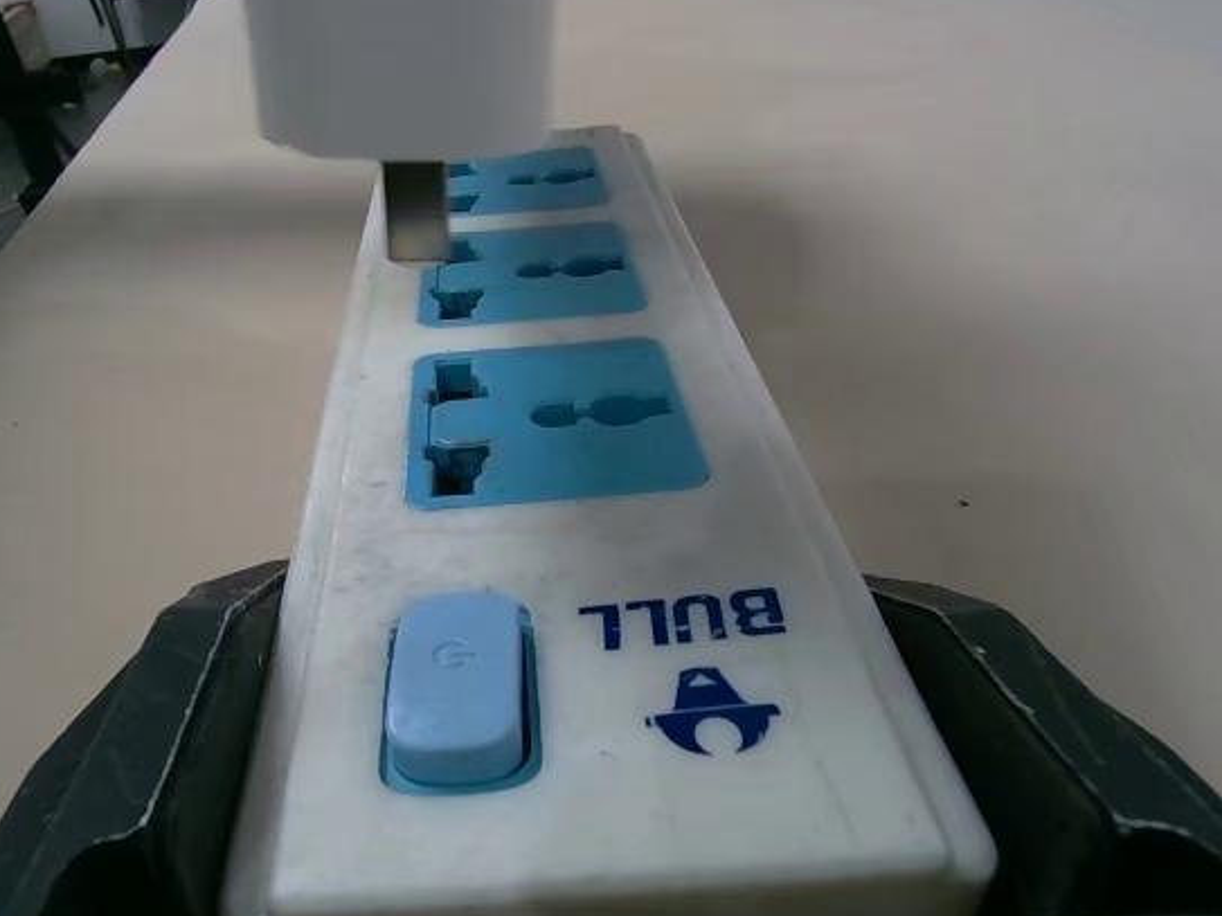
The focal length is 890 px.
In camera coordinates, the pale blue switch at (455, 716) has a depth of 6.5 cm.
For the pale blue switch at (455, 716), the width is 1.0 cm.
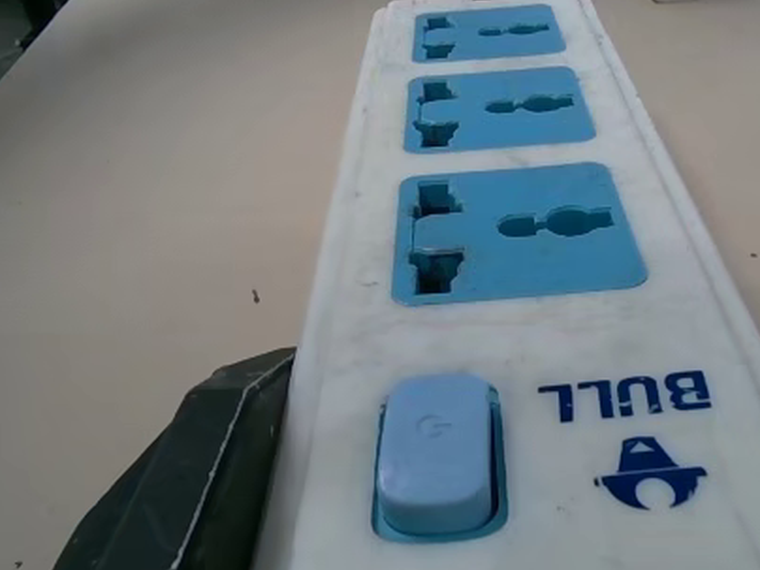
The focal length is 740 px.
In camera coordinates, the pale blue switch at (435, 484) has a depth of 6.5 cm.
